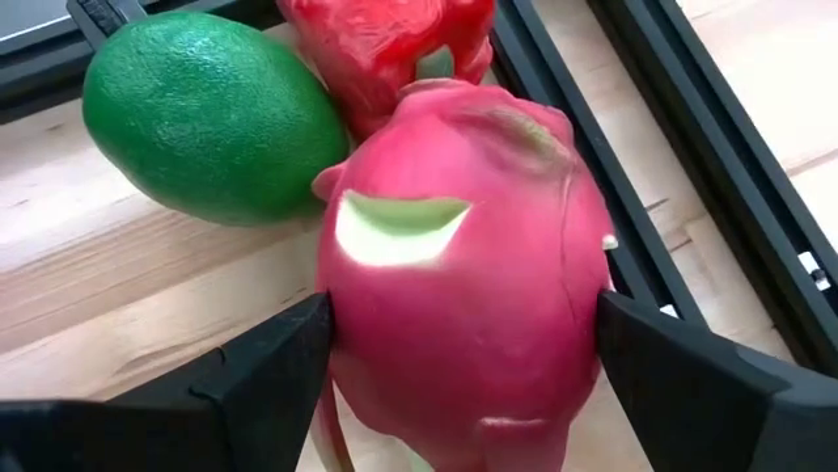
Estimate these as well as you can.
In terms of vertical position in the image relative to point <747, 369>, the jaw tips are further up.
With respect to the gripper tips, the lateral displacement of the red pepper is 2.1 cm left.
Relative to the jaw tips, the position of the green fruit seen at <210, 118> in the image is higher.
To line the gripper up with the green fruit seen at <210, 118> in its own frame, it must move 4.4 cm up.
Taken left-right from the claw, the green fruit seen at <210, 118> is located 7.4 cm left.
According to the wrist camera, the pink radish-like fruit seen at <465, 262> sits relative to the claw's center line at 1.7 cm up.
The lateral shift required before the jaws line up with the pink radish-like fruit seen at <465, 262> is 0.2 cm left.
